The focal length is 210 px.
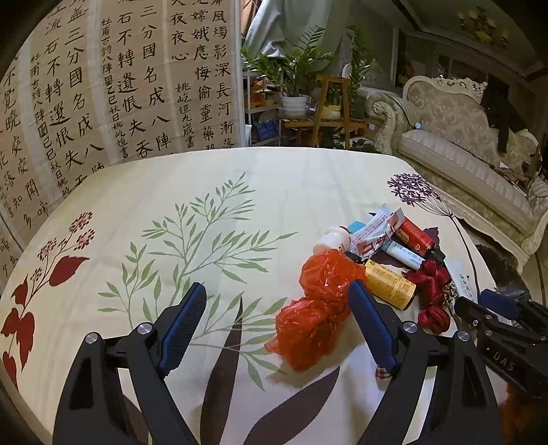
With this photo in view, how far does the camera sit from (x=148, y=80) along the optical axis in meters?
0.536

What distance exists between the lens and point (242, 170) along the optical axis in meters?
0.321

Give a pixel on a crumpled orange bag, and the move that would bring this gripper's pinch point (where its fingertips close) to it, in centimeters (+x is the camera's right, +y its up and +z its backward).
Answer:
[319,308], offset (2.6, -1.3, 1.1)

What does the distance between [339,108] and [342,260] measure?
121.5cm

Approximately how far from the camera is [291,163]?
0.337 meters

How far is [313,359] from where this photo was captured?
11.5 cm

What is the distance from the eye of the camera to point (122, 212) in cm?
24.6

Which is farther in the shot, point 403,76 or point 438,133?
point 403,76

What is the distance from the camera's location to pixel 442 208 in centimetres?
24.7

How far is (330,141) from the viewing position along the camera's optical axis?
1261 millimetres

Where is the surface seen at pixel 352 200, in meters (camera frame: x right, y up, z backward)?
(0.099, 0.039, -0.260)

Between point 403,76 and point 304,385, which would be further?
point 403,76

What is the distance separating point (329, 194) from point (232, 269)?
0.535 feet

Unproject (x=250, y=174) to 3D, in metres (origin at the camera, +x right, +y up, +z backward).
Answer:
(-0.038, 0.083, -0.308)

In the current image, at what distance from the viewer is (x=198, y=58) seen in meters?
0.608

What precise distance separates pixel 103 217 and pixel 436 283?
0.415 meters

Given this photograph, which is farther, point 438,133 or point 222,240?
point 438,133

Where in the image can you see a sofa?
[462, 137]

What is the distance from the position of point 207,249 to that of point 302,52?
1.216 m

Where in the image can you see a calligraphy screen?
(103, 86)
